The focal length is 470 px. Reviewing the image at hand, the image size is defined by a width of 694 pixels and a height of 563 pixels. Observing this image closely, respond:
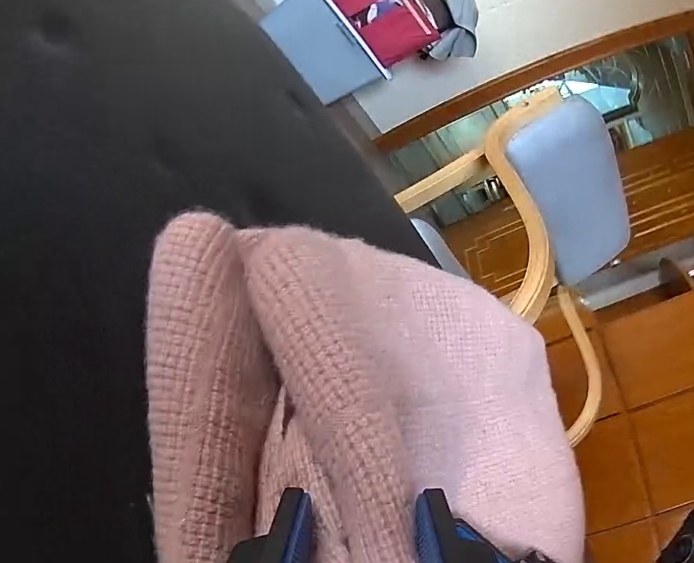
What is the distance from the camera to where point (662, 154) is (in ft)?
7.86

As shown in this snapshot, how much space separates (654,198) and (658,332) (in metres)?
1.16

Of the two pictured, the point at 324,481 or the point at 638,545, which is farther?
the point at 638,545

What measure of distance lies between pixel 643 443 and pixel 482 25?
2029 mm

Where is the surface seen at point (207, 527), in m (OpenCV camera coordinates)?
(-0.032, 0.054, 0.093)

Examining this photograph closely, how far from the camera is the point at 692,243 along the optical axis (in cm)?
191.2

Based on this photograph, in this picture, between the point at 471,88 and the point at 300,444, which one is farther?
the point at 471,88

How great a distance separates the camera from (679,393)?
4.059 ft

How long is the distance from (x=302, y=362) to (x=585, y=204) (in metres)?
0.95

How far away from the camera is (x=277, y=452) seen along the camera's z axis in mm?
111

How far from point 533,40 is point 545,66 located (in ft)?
0.55

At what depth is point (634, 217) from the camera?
7.245 ft

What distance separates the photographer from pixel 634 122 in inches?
100.61

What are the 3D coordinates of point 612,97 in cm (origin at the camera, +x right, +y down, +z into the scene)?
(162.4, -126.2, 250.4)

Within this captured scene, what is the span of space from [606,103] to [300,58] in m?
1.93

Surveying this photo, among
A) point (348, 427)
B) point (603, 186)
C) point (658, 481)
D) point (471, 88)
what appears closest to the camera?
point (348, 427)

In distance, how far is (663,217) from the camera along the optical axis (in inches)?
82.00

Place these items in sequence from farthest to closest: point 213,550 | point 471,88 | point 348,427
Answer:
1. point 471,88
2. point 348,427
3. point 213,550

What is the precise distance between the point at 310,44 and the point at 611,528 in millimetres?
2139

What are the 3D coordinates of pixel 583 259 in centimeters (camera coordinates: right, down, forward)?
(55.1, -7.3, 101.4)

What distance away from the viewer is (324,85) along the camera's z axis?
2.02 metres

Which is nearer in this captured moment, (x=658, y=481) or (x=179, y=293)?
(x=179, y=293)

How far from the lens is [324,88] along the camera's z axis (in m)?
2.03
